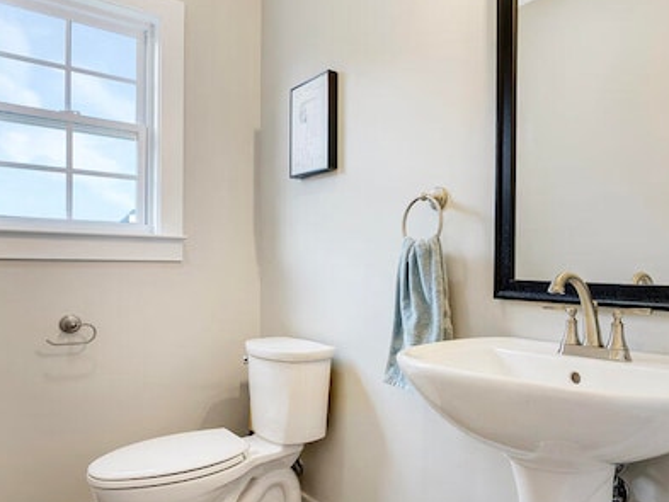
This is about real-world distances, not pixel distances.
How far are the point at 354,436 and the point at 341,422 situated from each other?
0.09 metres

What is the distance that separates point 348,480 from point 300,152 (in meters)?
1.27

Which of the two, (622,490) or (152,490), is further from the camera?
(152,490)

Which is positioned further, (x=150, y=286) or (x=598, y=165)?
(x=150, y=286)

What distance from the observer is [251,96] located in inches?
96.6

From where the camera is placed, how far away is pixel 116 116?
226 cm

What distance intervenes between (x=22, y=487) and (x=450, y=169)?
1873mm

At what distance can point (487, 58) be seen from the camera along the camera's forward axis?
52.8 inches

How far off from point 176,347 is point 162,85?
108cm

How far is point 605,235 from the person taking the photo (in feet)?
3.50

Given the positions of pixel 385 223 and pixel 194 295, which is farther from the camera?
pixel 194 295

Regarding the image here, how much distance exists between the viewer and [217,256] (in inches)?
92.4

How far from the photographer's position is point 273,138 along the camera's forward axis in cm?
234

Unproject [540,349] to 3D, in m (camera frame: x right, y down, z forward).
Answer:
(0.47, 0.22, 1.07)

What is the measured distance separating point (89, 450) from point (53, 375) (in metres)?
0.32

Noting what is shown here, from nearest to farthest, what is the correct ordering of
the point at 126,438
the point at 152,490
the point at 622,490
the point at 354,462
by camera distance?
the point at 622,490 < the point at 152,490 < the point at 354,462 < the point at 126,438

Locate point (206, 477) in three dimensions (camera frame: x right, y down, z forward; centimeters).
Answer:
(-38, 69, 156)

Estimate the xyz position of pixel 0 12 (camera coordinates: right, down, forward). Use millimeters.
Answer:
(-1166, -844, 2100)

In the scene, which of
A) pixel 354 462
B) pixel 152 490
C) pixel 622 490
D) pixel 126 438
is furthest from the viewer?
pixel 126 438

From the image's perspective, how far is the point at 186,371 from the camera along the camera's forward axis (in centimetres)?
225

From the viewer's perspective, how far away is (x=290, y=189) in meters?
2.20

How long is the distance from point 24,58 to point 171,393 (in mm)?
1379

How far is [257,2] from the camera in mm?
2496
